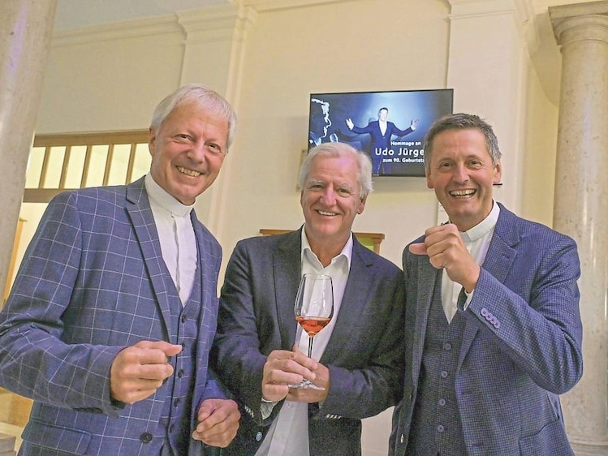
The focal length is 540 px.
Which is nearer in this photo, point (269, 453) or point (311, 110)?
point (269, 453)

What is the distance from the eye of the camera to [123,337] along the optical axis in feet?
4.18

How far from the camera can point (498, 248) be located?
58.6 inches

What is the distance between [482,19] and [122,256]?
4256mm

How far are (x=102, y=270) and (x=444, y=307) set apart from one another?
3.05ft

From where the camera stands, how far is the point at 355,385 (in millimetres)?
1448

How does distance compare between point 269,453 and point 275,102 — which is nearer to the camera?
point 269,453

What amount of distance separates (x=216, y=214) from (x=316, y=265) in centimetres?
350

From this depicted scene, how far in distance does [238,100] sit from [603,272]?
12.2 ft

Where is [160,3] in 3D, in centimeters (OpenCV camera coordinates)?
(-148, -231, 553)

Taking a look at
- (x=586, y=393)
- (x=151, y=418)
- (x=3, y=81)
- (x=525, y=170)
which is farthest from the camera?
(x=525, y=170)

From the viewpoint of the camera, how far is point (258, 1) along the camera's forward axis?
5.43 m

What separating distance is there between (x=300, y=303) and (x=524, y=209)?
5.00 metres

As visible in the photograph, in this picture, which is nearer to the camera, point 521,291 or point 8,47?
point 521,291

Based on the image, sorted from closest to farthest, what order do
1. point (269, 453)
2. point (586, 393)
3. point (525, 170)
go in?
point (269, 453) → point (586, 393) → point (525, 170)

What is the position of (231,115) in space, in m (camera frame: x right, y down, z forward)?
(-0.21, -0.33, 1.58)

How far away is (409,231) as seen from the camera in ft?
15.0

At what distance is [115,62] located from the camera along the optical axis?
19.9ft

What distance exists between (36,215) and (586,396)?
854 centimetres

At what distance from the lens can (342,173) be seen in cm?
174

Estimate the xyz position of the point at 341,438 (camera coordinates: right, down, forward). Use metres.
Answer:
(0.11, 0.61, 1.57)

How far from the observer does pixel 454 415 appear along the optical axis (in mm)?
1390

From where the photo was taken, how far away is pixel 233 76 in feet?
17.7
